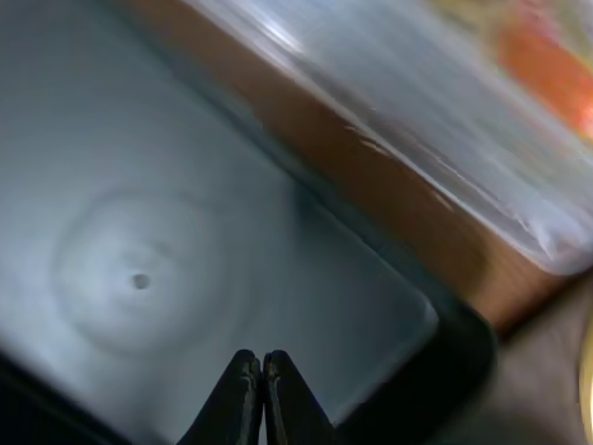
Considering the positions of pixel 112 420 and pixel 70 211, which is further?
pixel 112 420

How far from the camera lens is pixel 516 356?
0.711 ft

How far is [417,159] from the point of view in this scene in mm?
189

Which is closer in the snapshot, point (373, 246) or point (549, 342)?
point (373, 246)

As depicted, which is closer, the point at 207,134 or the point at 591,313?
the point at 207,134

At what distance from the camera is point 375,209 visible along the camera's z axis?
0.192 meters

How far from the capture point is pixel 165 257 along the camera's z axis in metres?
0.187

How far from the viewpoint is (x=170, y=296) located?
192 millimetres

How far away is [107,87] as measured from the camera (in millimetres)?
169

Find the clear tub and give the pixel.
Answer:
[394,90]

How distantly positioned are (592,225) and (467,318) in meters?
0.071

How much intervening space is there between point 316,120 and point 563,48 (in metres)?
0.108

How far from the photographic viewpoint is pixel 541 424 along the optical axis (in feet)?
0.745

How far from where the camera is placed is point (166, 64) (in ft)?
0.556

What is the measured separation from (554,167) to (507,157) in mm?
22

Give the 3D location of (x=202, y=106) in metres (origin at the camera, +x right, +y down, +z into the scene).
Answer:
(-0.041, -0.050, 0.175)

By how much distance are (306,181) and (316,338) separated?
0.255ft

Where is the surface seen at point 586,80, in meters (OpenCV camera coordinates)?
(0.124, -0.061, 0.189)
